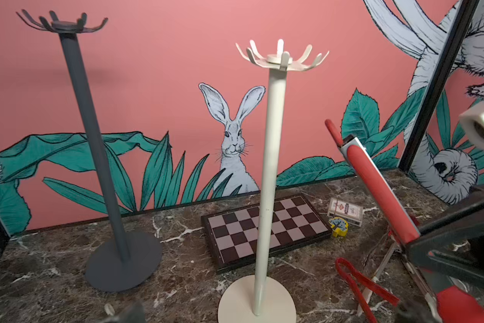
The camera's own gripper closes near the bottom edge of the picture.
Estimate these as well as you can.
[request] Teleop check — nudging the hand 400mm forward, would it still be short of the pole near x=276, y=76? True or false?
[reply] False.
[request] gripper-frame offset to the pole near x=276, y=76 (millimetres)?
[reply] Right: 11mm, up: 47mm, forward: 211mm.
